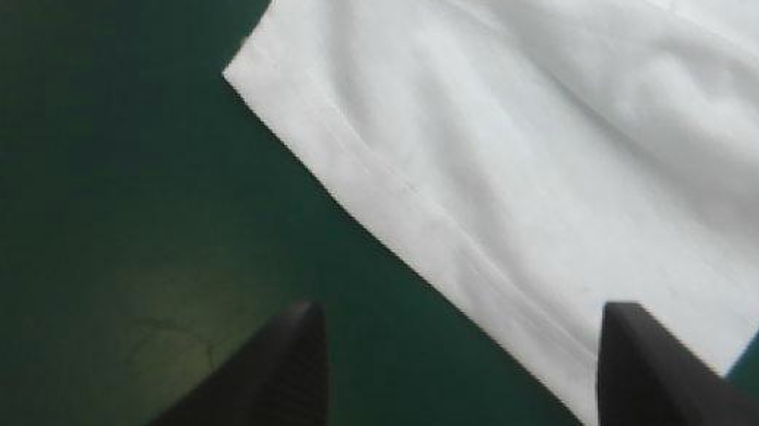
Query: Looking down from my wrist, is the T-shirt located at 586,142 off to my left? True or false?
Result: false
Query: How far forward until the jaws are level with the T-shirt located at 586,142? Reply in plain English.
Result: The fingertips would come level with the T-shirt located at 586,142 after a forward move of 0.120 m.
